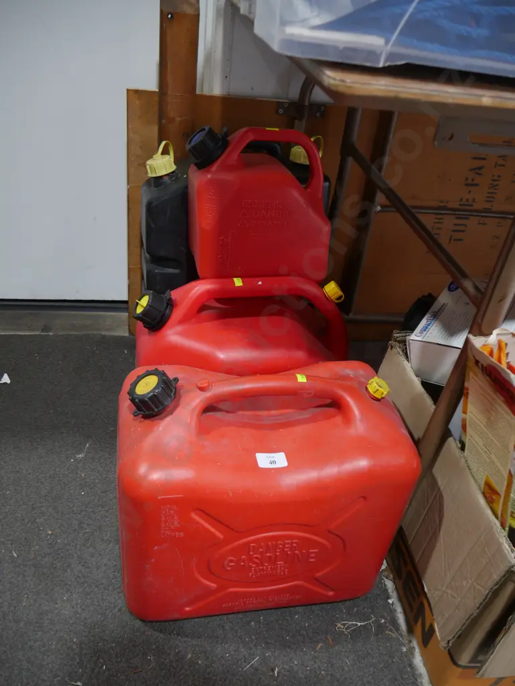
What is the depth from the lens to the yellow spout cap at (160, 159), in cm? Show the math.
Opposite edges: (162, 141), (161, 176)
Physical size across the view ~ 8.1 cm
Apparent size = sqrt((162 - 161)**2 + (176 - 141)**2) = 35 px
Focal length ~ 550 px
Depth = focal length * physical size / apparent size = 550 * 8.1 / 35 = 127.3 cm
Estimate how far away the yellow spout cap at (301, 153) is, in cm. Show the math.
Opposite edges: (289, 159), (323, 143)
Physical size across the view ~ 9.3 cm
Apparent size = sqrt((323 - 289)**2 + (159 - 143)**2) = 38 px
Depth = focal length * physical size / apparent size = 550 * 9.3 / 38 = 134.6 cm
